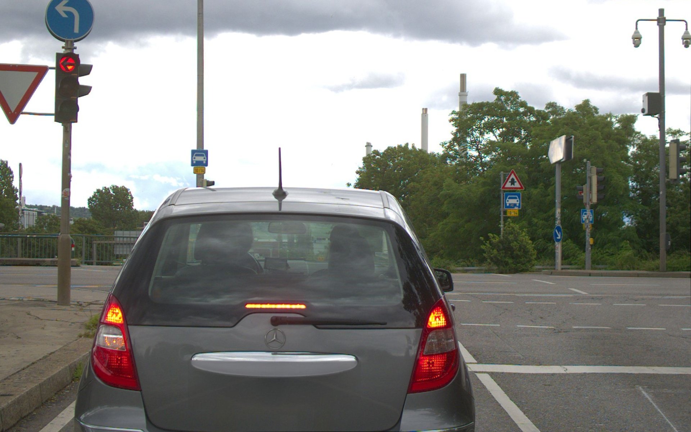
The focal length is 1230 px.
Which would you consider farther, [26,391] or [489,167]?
[489,167]

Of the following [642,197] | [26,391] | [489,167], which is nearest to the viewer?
[26,391]

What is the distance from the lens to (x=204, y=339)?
16.6ft

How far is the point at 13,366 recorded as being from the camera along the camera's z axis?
9817mm

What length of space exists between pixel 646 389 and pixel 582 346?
317 centimetres

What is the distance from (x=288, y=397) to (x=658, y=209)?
165ft

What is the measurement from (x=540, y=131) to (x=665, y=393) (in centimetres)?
6195

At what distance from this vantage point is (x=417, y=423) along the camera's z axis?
5094 mm

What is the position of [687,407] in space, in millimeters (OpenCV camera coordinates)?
(2607, 1474, 9335)

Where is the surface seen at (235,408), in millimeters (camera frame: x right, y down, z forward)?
(-454, 824, 5206)

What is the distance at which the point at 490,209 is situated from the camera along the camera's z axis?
61342mm

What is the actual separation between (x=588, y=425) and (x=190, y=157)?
35773 mm

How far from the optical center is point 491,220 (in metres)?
64.5

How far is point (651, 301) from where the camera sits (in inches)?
814

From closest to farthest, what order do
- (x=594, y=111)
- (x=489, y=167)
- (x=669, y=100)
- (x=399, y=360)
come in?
(x=399, y=360)
(x=669, y=100)
(x=594, y=111)
(x=489, y=167)

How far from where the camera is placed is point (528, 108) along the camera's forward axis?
7452cm

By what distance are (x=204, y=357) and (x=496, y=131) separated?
6799 cm

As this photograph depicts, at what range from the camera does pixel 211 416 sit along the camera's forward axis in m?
5.02

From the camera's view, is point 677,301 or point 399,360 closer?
point 399,360

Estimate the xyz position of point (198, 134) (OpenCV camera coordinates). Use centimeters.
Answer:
(-508, -268, 4341)

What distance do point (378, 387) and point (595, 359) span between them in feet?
25.3

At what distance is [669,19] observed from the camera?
29.4 meters

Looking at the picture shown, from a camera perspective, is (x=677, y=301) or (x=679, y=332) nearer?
(x=679, y=332)
